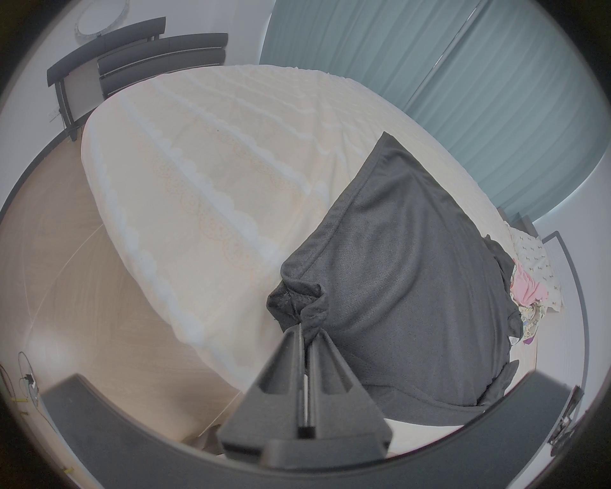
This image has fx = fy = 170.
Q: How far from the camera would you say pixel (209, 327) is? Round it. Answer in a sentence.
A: I'd say 0.09m.
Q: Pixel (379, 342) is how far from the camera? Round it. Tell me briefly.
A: 0.11m from the camera.
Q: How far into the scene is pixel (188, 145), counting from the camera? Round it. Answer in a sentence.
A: It's about 0.14m away.
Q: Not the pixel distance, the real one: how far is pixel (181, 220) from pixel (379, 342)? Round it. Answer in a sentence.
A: That's roughly 0.18m.
